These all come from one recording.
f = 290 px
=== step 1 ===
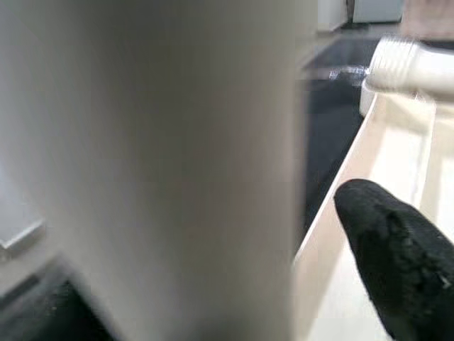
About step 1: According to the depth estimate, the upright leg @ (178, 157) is five centimetres from the camera.
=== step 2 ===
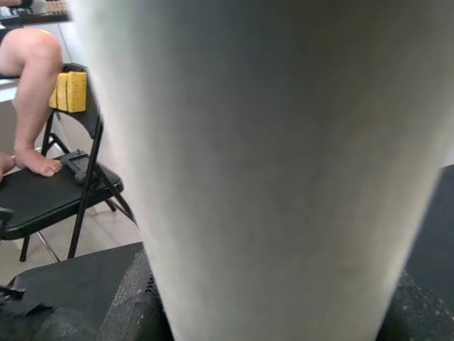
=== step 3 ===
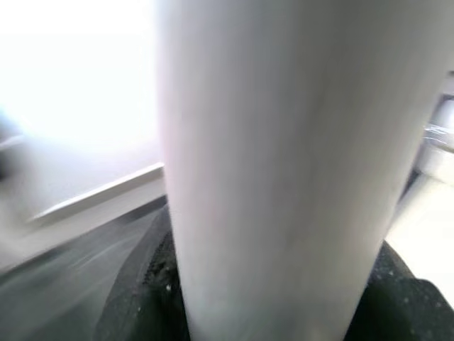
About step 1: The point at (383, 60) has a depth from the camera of thirty-five centimetres.
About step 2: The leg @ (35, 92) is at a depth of eighty-five centimetres.
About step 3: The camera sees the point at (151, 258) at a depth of six centimetres.
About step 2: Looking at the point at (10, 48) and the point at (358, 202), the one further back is the point at (10, 48).
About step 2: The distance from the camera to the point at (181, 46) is five centimetres.
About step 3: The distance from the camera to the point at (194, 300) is six centimetres.
